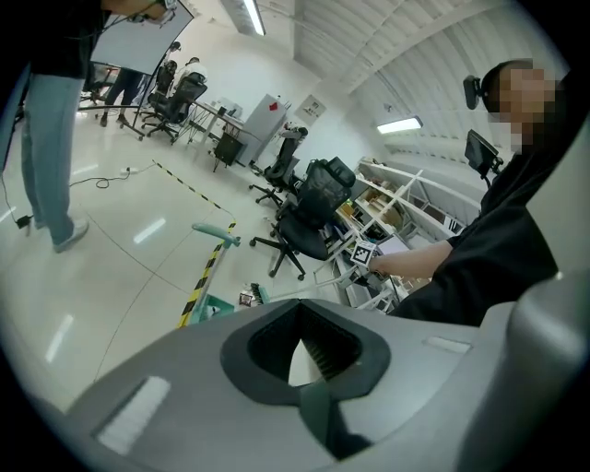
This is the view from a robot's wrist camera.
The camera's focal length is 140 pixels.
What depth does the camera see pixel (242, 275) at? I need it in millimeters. 1034 mm or so.
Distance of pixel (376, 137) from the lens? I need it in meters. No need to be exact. The depth is 2.94 m.
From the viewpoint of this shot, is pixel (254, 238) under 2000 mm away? yes
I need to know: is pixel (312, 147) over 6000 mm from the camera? no
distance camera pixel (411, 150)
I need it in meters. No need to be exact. I'd estimate 2.51 m.
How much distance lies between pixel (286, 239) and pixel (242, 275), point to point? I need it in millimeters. My estimate is 450 mm.
